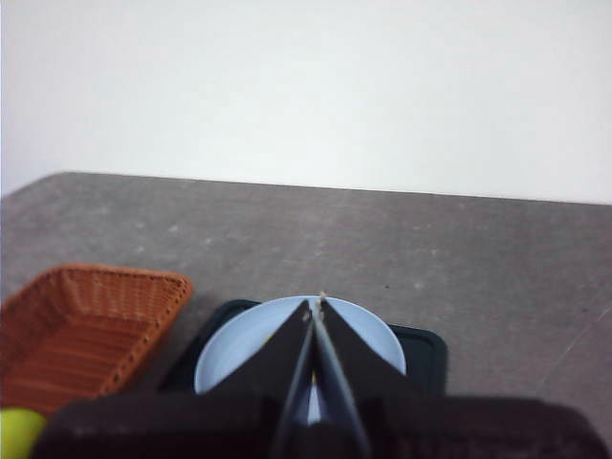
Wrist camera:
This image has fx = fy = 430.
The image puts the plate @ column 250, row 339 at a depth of 18.2 inches.
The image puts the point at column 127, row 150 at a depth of 35.3 inches.
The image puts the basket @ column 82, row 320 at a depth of 20.0 inches.
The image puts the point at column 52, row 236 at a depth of 28.0 inches.
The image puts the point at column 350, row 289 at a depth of 21.7 inches.
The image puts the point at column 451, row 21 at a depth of 24.9 inches.
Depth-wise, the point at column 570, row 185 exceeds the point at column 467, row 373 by 10.9 inches.
